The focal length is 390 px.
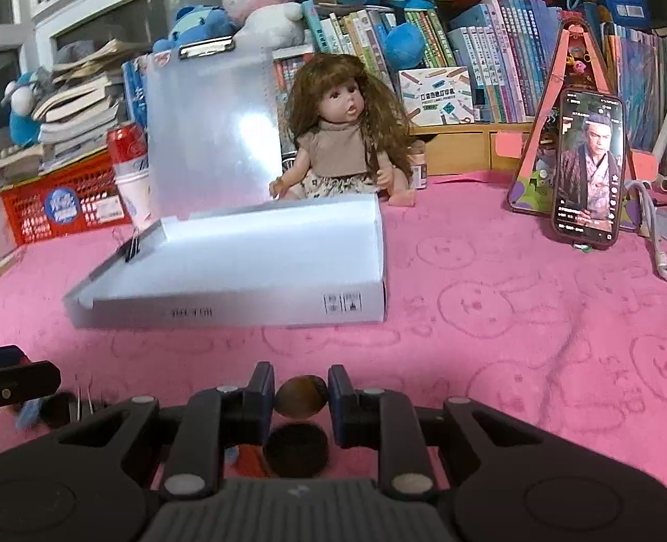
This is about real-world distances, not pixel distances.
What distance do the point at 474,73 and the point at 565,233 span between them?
13.92 inches

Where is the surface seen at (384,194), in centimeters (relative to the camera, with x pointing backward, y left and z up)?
(-56.9, -7.6, 11.4)

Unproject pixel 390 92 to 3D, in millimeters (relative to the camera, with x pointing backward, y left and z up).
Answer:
(-539, -89, 268)

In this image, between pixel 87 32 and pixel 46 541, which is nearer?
pixel 46 541

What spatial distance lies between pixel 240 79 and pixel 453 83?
0.350 m

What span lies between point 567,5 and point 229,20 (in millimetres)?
656

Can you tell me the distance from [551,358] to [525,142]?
1.109ft

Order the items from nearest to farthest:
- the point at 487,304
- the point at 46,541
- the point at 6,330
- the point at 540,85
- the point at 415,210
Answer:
the point at 46,541 → the point at 487,304 → the point at 6,330 → the point at 415,210 → the point at 540,85

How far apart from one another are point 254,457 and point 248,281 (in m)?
0.215

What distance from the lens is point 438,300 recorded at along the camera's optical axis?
0.310 m

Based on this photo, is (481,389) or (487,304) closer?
(481,389)

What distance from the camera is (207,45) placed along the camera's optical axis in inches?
22.01

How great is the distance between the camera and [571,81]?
0.352 meters

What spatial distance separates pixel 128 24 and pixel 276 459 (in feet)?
3.305

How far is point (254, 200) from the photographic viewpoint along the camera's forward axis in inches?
23.11

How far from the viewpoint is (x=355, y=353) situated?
264mm

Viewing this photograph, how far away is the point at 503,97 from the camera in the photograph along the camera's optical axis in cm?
57.5

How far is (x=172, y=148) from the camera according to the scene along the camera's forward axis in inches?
23.00

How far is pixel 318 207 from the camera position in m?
0.487

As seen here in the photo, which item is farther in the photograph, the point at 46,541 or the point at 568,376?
the point at 568,376

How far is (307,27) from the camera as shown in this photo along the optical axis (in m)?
0.614

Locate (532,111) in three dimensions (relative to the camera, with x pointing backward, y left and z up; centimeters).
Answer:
(-59.7, -36.4, 28.6)

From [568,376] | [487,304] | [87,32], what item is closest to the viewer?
[568,376]
